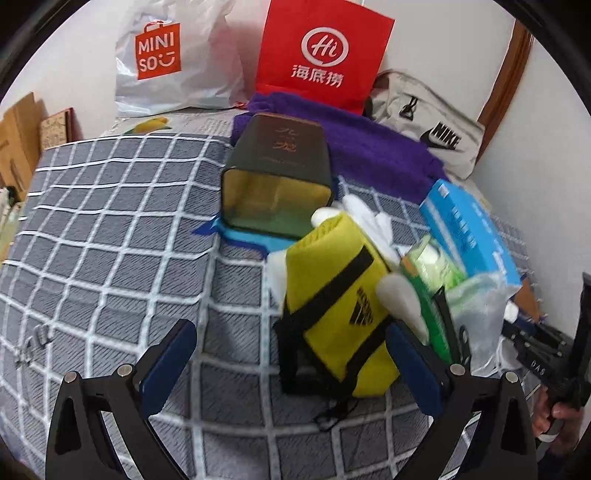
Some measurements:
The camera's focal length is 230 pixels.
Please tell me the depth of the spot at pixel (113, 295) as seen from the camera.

0.123 m

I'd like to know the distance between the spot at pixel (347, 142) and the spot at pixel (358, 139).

0.042 m

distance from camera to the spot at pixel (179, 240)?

0.164 m

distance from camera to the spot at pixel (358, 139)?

0.360 m

